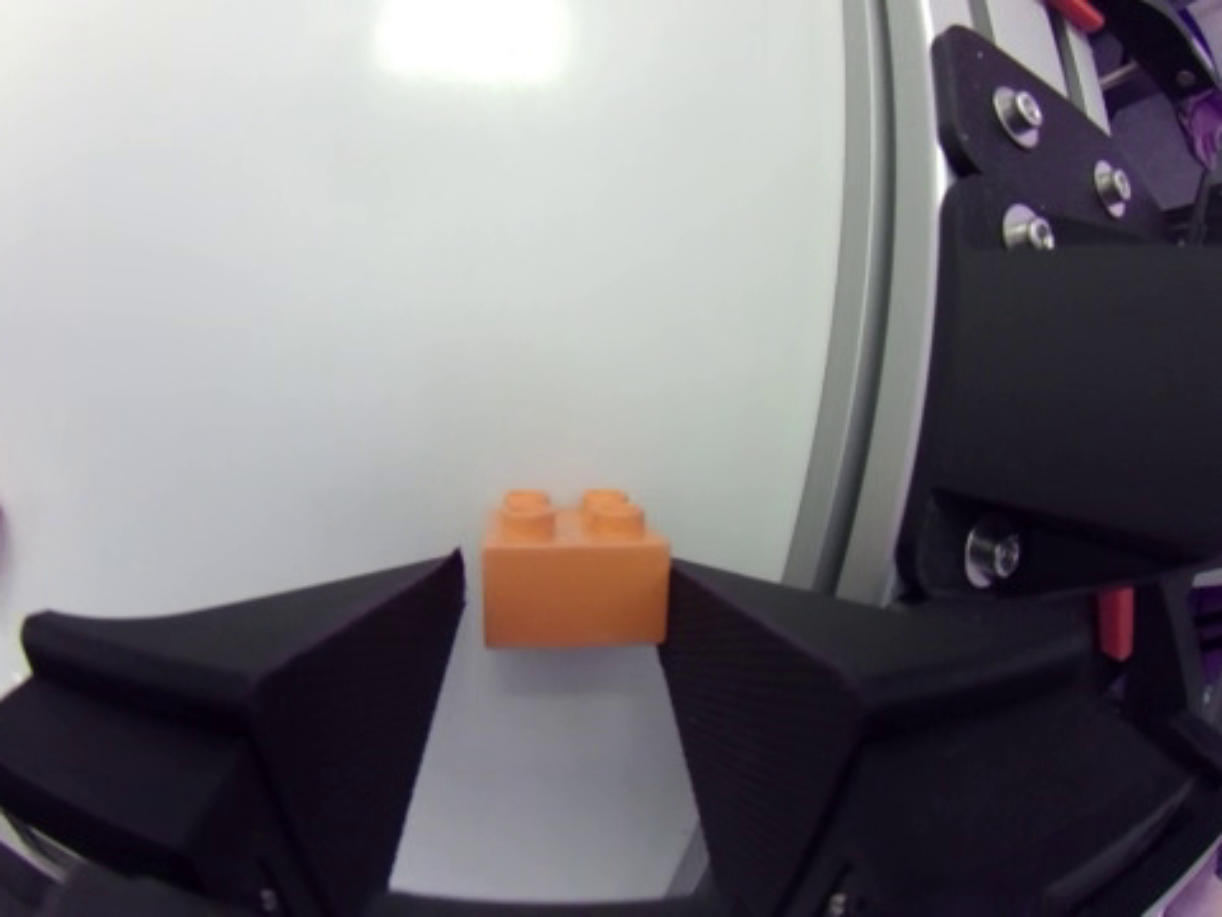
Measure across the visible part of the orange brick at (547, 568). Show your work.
Physical size: about 3.0 cm
Edge pixels: (482, 568), (668, 568)
Size in pixels = 668 - 482 = 186 px
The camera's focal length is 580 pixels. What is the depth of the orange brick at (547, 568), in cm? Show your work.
Distance from the camera = focal length * physical size / size in pixels = 580 * 3.0 / 186 = 9.4 cm
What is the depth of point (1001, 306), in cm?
7.2
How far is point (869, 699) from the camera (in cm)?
3.9
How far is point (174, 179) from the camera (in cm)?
11.4
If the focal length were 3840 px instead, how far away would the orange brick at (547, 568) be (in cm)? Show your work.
Distance from the camera = focal length * physical size / size in pixels = 3840 * 3.0 / 186 = 61.9 cm
